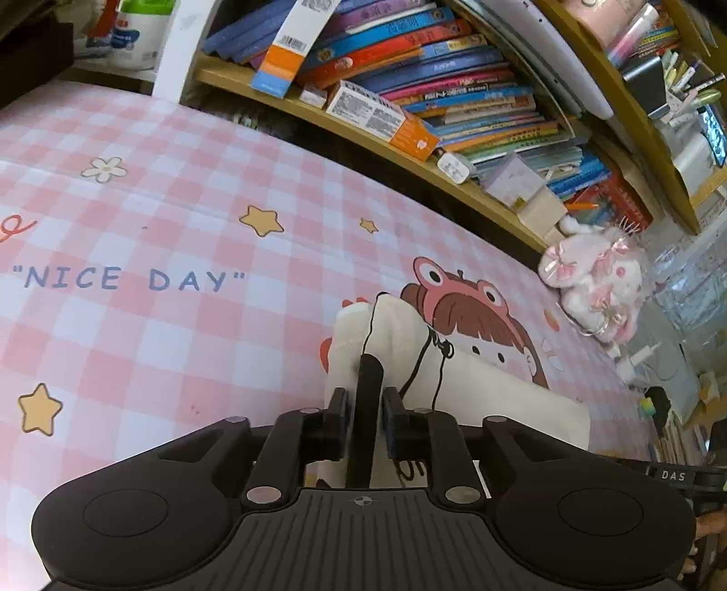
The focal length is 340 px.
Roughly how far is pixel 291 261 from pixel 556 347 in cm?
34.4

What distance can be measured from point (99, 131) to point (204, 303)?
21.3cm

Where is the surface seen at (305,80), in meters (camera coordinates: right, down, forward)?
(-0.073, -0.290, 0.346)

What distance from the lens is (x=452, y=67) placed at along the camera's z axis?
1.110 ft

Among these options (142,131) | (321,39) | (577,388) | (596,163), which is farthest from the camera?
(596,163)

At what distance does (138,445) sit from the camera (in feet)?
0.381

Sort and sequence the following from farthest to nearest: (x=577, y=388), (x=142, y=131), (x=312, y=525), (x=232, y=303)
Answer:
(x=577, y=388) > (x=142, y=131) > (x=232, y=303) > (x=312, y=525)

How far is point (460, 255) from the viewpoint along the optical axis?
1.238 feet

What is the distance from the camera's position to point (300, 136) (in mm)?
405

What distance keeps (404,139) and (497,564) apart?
417 millimetres

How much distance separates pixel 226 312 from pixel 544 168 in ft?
1.664

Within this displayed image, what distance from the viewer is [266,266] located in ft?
0.708

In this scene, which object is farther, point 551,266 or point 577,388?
point 551,266

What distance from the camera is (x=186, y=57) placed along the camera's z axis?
24.0 centimetres

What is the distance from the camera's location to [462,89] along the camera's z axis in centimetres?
35.8

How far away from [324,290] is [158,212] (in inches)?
5.06

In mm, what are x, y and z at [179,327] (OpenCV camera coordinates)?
(-96, 7, 159)

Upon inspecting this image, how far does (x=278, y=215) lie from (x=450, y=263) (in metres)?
0.189

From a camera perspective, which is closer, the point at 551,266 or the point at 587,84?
the point at 587,84

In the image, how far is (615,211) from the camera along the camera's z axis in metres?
0.498

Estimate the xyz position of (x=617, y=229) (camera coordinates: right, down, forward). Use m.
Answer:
(0.424, -0.141, 0.441)

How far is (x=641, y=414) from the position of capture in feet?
1.513

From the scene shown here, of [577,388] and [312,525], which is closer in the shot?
[312,525]
